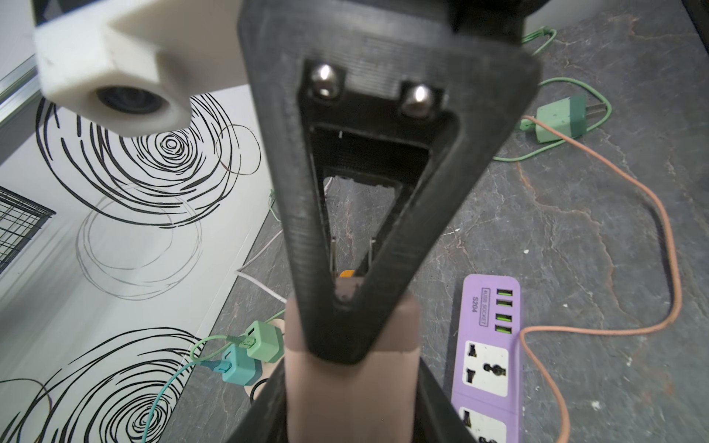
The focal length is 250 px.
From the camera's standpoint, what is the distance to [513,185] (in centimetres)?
30.6

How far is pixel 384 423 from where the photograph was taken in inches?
2.73

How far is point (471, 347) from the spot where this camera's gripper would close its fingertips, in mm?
176

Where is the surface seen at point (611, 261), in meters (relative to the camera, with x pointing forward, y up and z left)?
(0.220, -0.030, -0.232)

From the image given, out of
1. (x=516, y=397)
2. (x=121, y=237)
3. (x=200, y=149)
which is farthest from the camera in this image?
(x=200, y=149)

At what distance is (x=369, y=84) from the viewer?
5.3 centimetres

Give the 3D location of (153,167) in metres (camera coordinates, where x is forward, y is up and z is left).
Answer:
(0.497, 0.110, 0.400)

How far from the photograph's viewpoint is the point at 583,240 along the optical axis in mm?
239

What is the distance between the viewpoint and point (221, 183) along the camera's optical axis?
59.6 cm

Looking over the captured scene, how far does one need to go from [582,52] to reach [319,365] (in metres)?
0.502

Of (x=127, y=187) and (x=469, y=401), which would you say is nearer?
(x=469, y=401)

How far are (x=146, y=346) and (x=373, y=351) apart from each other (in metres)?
0.609

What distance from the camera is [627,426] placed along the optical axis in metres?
0.173

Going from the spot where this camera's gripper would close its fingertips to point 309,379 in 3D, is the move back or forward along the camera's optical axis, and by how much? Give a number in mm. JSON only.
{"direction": "back", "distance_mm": 26}

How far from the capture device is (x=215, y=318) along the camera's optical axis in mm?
572

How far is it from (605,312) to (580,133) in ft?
0.628

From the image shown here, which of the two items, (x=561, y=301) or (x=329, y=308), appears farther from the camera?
(x=561, y=301)

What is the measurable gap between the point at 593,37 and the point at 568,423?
17.76 inches

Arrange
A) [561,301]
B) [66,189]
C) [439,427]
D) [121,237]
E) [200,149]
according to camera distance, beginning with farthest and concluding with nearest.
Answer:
1. [200,149]
2. [121,237]
3. [66,189]
4. [561,301]
5. [439,427]

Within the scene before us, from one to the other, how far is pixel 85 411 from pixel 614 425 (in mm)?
702

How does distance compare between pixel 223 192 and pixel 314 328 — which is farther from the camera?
pixel 223 192

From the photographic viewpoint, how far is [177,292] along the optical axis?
1.714ft

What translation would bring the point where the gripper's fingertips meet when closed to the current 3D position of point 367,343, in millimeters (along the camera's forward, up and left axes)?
(-29, 22, -5)

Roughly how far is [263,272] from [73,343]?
0.311m

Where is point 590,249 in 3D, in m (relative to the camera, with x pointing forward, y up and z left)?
(0.233, -0.021, -0.225)

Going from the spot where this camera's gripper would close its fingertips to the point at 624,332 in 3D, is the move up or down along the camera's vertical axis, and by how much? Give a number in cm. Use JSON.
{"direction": "down", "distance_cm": 2.8}

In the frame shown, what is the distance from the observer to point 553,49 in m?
0.375
